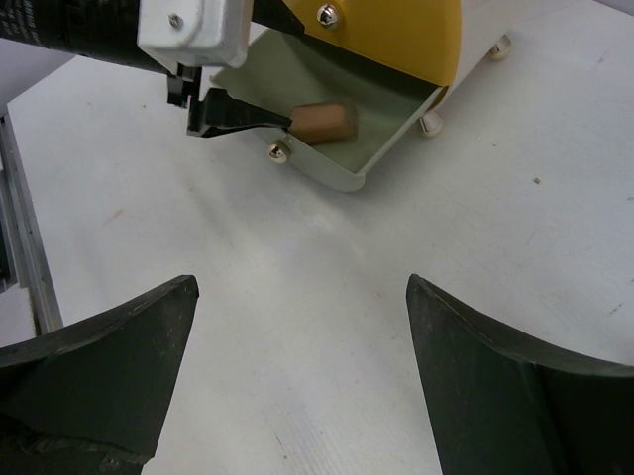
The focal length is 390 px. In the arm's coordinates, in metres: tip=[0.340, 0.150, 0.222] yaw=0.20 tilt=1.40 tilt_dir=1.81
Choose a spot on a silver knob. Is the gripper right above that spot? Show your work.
Silver knob: at (327, 15)
Going straight down, the gripper lands at: (368, 379)
Offset right in the image ≈ 0.001 m
Offset up in the image ≈ 0.266 m
Image right, in the arm's axes = (cos(yaw), sin(yaw)) = (cos(0.20), sin(0.20)) = (0.980, 0.199)
Image up, in the arm's axes = (-sin(yaw), cos(yaw)) = (-0.199, 0.980)
Move = offset right · image right + offset up · image up = 0.001 · (0.980, 0.199) + 0.266 · (-0.199, 0.980) = (-0.052, 0.261) m
Target = tip + move = (0.340, 0.150) + (-0.052, 0.261) = (0.288, 0.411) m
Length of the move = √((-0.052)² + 0.261²) = 0.266 m
Lined up (within 0.02 m)? 0.266 ≥ 0.02, so no
